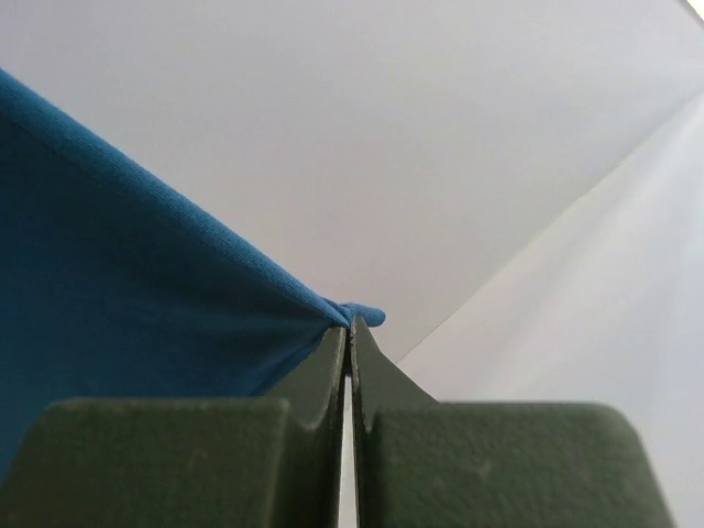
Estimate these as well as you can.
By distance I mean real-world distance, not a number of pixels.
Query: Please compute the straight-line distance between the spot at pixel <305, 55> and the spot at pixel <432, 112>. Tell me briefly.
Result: The distance is about 20.4 centimeters.
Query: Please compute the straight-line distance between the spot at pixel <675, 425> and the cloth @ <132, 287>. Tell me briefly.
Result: The distance is about 46.8 centimeters.
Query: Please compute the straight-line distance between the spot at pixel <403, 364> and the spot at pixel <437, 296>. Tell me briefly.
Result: The distance is about 15.3 centimeters.
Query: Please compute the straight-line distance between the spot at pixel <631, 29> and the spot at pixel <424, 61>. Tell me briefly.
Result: The distance is about 28.0 centimeters.
